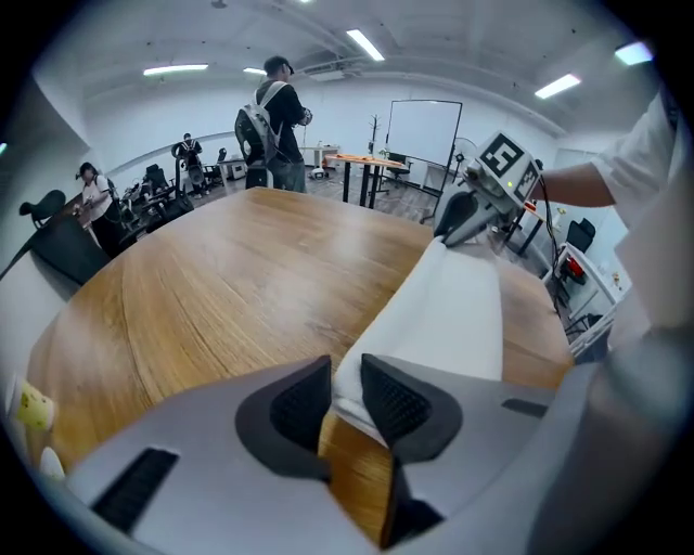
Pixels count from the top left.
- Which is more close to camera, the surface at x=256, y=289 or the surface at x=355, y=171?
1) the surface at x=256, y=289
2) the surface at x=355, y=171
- 1
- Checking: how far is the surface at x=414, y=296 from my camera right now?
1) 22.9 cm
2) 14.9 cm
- 2
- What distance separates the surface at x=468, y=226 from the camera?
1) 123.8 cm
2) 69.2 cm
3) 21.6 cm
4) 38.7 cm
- 3
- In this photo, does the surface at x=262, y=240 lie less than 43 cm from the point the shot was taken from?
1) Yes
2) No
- 1
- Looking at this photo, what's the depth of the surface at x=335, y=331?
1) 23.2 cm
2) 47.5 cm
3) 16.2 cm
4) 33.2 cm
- 3
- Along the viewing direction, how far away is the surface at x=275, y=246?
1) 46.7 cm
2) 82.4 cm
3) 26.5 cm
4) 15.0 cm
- 3
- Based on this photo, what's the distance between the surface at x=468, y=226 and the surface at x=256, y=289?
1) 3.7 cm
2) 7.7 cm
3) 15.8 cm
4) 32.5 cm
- 4
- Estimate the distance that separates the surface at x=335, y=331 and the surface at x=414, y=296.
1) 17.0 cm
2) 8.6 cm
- 2
